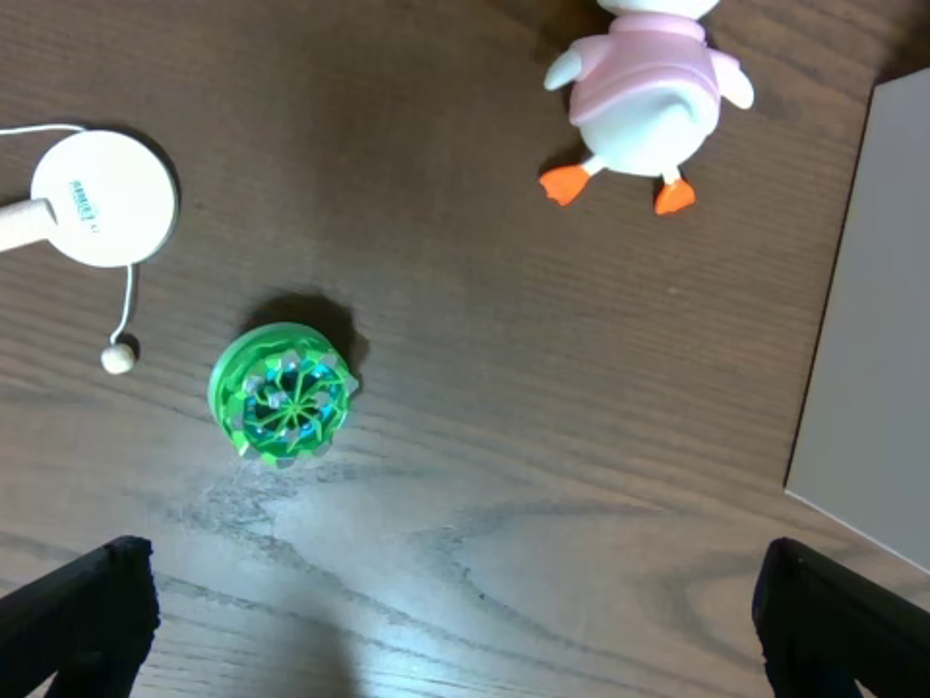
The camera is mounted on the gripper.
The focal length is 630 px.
[request] If this photo were rotated 180 degrees, which side of the green toy at pixel (283,384) would the pink-and-white toy at pixel (650,76) be on: left or right?
[reply] Left.
[request] Does a rightward nudge carry the pink-and-white toy at pixel (650,76) away from the centre or toward the centre of the image?
[reply] Away from the centre.
[request] With pixel x increasing to the right, is the image centre's x minus the green toy at pixel (283,384)'s x-coordinate negative or positive?
[reply] Positive.
